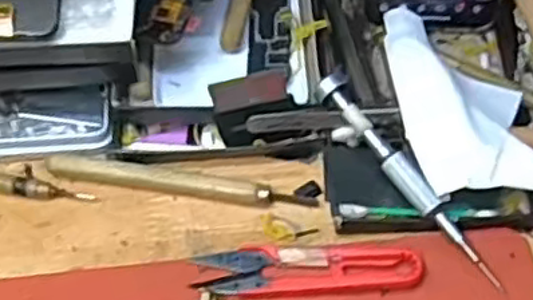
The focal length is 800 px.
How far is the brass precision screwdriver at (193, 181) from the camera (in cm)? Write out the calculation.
Opposite edges: (43, 163), (314, 203)
Physical size parallel to the image plane: about 13.1 cm
Apparent size = sqrt((314 - 43)^2 + (203 - 163)^2) = 274 px
Distance from the camera = focal length * physical size / apparent size = 800 * 13.1 / 274 = 38.2 cm
